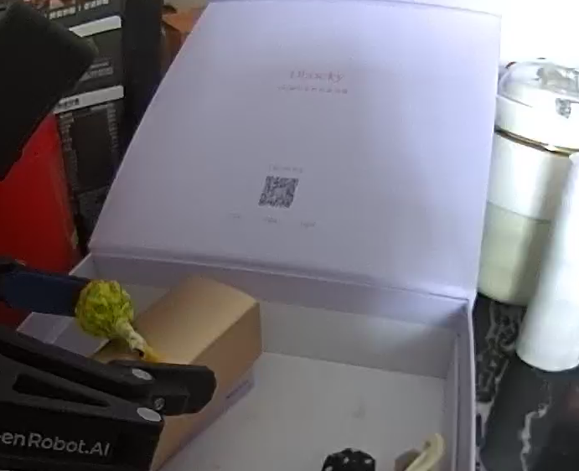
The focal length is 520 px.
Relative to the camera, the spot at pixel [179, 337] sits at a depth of 23 cm.
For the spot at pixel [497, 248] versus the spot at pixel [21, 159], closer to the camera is the spot at pixel [21, 159].
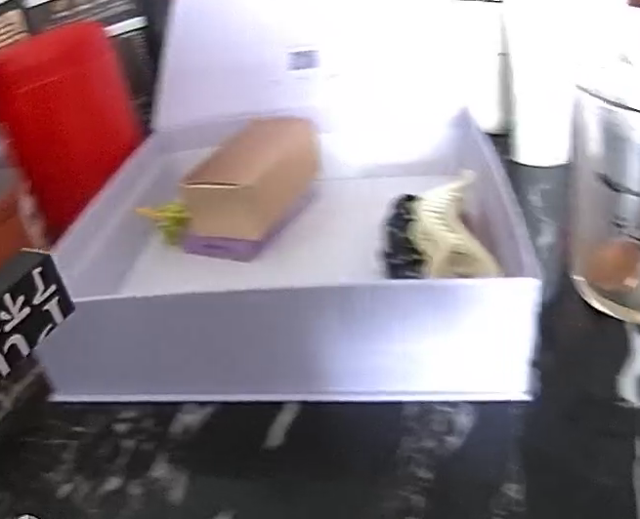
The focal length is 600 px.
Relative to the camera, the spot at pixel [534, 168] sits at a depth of 44 cm.
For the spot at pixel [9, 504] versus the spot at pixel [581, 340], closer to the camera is the spot at pixel [9, 504].
